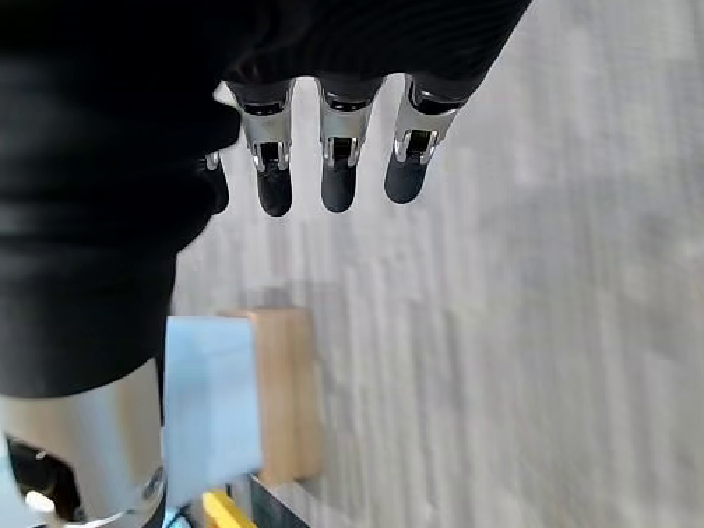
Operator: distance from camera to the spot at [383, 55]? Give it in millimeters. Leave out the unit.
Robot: 80
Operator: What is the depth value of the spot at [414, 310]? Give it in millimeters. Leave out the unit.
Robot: 829
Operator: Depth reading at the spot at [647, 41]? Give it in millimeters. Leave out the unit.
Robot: 516
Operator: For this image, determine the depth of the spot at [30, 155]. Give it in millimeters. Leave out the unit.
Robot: 44
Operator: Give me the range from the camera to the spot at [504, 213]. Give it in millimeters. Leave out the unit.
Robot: 668
